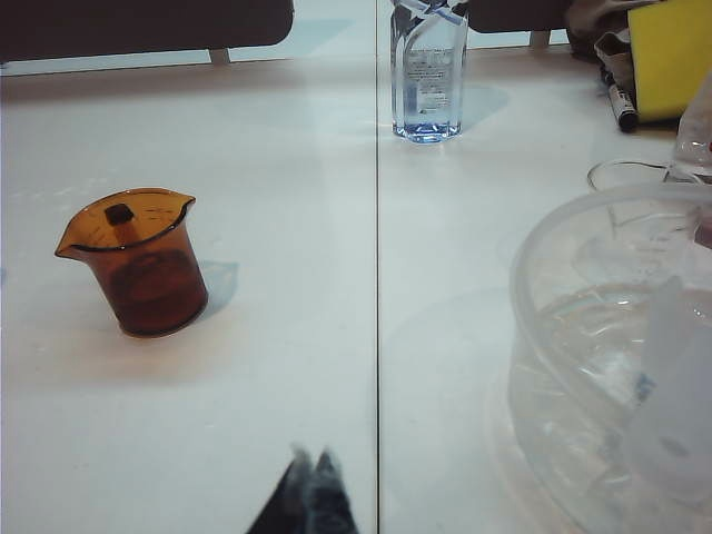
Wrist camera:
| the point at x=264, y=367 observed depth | 25.7cm |
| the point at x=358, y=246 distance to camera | 33.2cm |
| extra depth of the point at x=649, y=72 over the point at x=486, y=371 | 17.9cm |
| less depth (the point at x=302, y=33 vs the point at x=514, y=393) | the point at x=514, y=393 |
